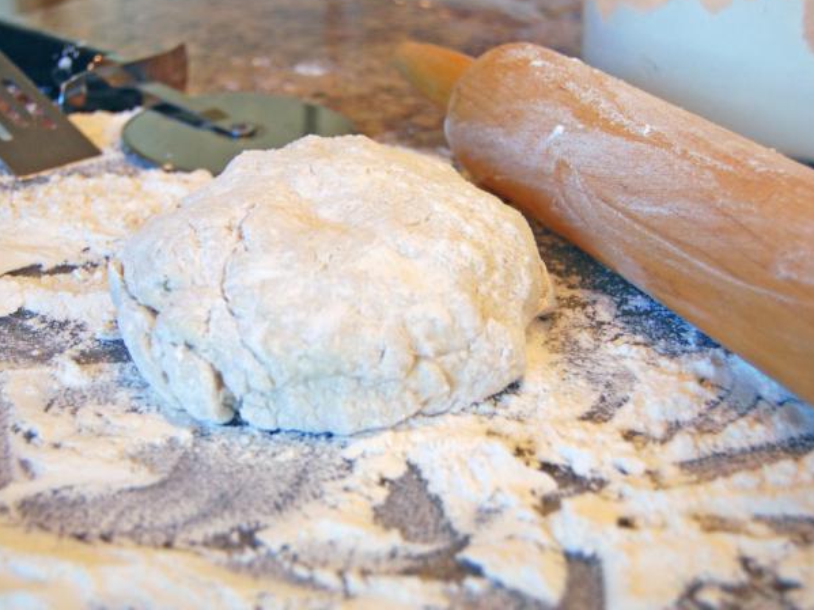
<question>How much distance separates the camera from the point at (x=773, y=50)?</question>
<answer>Estimated at 545mm.</answer>
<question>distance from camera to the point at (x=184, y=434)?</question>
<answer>It's roughly 432mm from the lens.</answer>
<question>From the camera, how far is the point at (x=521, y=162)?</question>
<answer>Close to 525mm.</answer>
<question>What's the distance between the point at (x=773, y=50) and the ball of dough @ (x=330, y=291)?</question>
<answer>That's roughly 250mm.</answer>
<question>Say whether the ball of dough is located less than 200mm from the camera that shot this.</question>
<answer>no</answer>
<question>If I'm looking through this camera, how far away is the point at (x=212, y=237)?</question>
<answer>Approximately 450mm.</answer>
